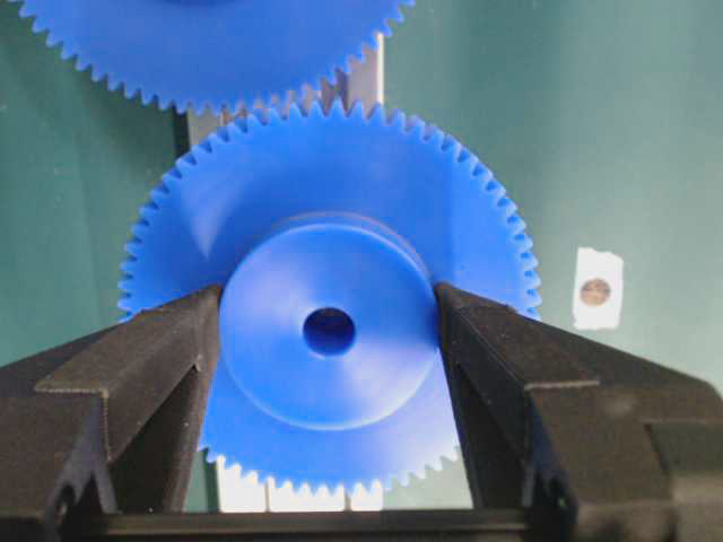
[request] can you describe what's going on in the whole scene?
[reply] two dark gripper fingers reach in from the bottom corners and sit on either side of the raised hub of a blue gear with a hole in its center. part of another blue gear shows at the top, with its teeth close to the first one's. behind them is a dark green surface with a pale strip running behind the gears and a small white patch with a brown spot on the right.
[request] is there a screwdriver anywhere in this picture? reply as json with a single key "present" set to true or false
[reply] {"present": false}
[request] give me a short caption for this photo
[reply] a dark gripper closes around the round hub of a blue toothed gear.
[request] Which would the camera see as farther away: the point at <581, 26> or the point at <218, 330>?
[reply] the point at <581, 26>
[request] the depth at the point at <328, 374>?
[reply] ~6.3 inches
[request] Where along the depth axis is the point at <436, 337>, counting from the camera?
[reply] ~6.2 inches
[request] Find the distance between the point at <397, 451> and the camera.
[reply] ~6.9 inches
